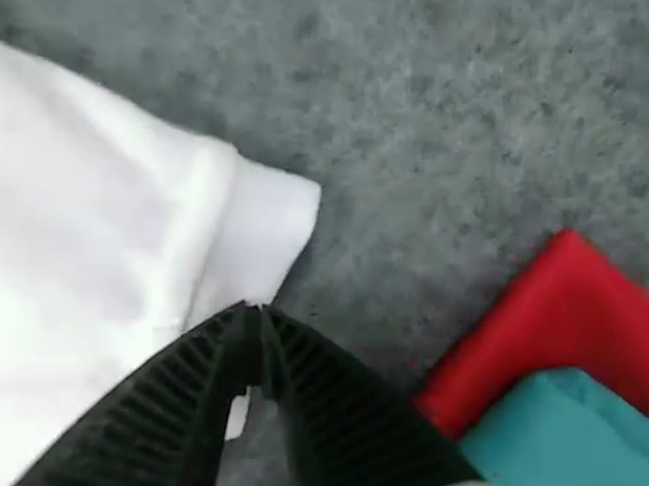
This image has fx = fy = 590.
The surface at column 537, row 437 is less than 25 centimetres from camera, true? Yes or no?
yes
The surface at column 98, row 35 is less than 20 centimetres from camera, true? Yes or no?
yes
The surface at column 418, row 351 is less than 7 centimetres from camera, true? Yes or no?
no
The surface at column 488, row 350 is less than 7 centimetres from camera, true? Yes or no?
no
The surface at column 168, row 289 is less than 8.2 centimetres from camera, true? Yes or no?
no
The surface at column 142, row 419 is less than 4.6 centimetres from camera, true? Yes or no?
no
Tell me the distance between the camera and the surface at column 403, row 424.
9.6 centimetres
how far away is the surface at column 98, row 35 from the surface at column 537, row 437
11.3 centimetres
